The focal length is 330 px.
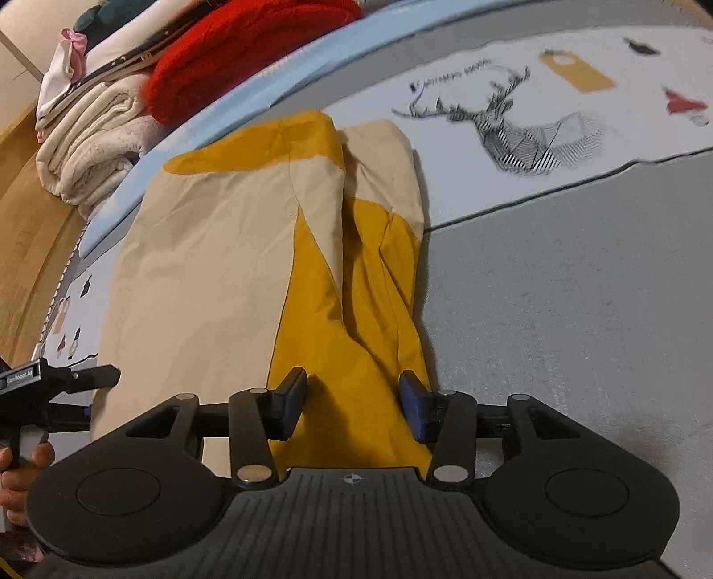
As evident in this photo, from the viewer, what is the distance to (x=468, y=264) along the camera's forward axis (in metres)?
0.23

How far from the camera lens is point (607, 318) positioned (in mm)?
163

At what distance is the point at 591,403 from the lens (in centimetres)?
14.7

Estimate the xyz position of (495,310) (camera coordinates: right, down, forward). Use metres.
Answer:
(0.091, 0.009, 0.203)

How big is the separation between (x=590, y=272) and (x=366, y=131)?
22.4 cm

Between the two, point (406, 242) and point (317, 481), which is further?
point (406, 242)

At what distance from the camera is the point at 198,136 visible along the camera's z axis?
648 mm

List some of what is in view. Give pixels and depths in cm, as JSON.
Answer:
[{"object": "yellow panel", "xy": [352, 312], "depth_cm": 18.7}, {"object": "red knit", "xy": [250, 49], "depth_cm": 57.9}]

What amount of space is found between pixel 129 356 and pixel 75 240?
3.848ft

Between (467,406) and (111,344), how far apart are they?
30.2cm

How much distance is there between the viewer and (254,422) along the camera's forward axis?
0.08 metres

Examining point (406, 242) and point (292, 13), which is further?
point (292, 13)

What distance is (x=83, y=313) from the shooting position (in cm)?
59.5

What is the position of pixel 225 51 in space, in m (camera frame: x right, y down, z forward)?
(-0.296, -0.560, 0.567)

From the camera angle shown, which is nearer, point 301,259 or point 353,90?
point 301,259

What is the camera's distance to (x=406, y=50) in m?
0.47

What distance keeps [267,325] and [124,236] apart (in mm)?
706

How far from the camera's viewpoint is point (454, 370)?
19.7 cm
